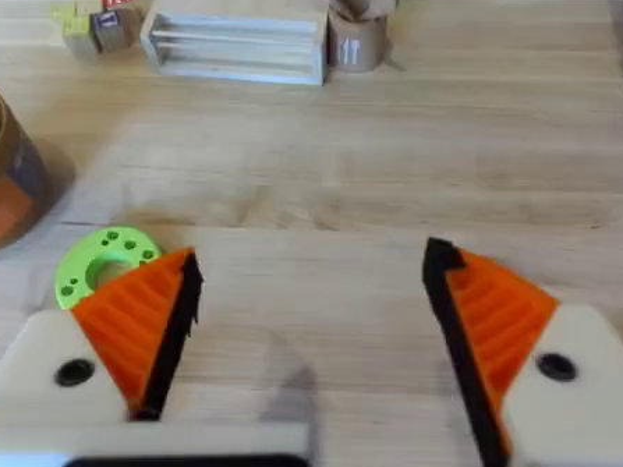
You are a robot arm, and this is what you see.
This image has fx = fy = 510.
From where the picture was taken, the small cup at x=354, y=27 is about 50.7 cm away.
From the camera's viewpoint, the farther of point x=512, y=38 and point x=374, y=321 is point x=512, y=38.
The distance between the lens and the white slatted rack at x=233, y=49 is 53.8 cm.
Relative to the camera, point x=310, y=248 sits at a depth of 45.3 cm.
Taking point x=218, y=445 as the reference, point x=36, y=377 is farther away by 2.4 cm.
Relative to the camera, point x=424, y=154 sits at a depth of 50.1 cm.
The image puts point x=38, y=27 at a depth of 59.8 cm.
